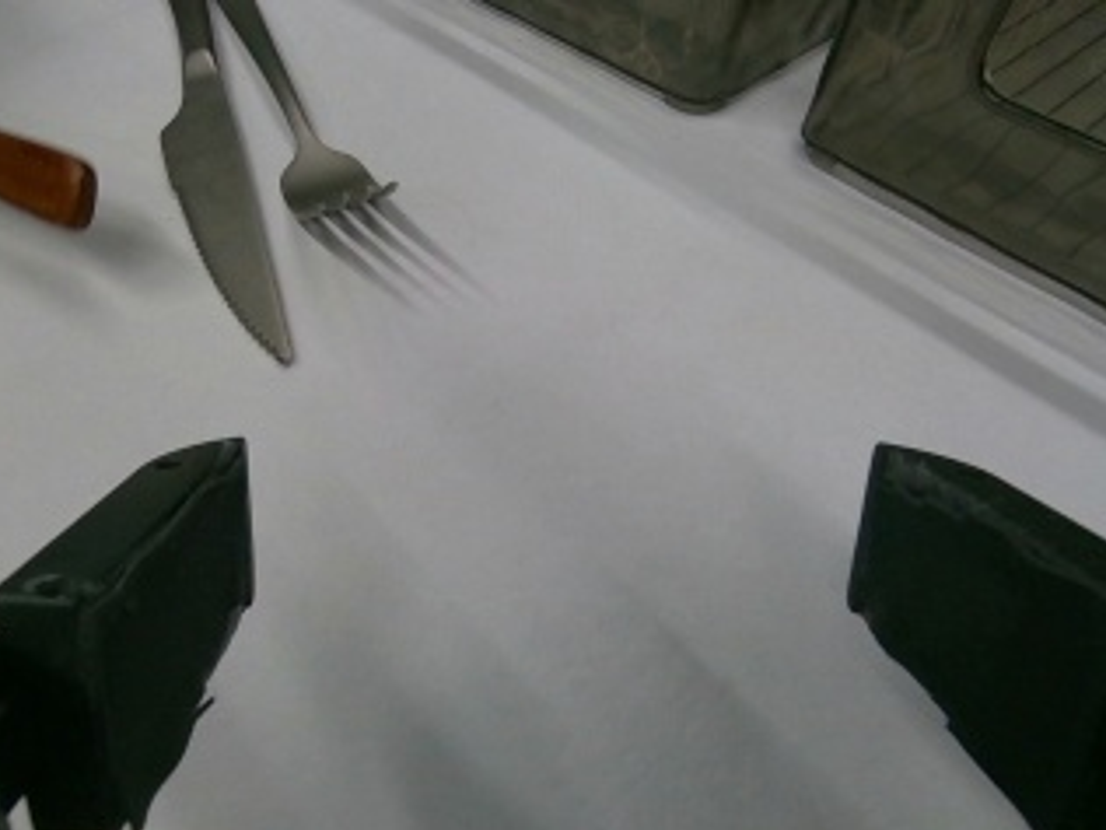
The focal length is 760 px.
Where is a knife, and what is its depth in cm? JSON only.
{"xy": [201, 134], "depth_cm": 21.2}
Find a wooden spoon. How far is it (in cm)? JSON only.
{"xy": [40, 180], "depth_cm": 18.3}
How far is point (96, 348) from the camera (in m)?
0.17
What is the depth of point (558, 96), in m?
0.22
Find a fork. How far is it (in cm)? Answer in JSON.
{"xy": [330, 183], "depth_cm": 19.7}
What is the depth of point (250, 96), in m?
0.23
